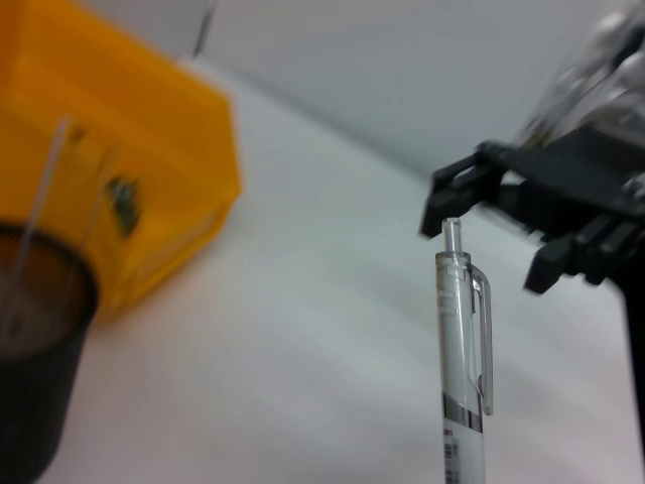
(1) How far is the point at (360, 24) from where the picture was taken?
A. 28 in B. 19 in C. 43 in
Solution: A
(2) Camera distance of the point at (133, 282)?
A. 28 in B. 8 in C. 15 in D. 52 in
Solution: C
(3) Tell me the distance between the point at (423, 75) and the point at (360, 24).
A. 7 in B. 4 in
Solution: B
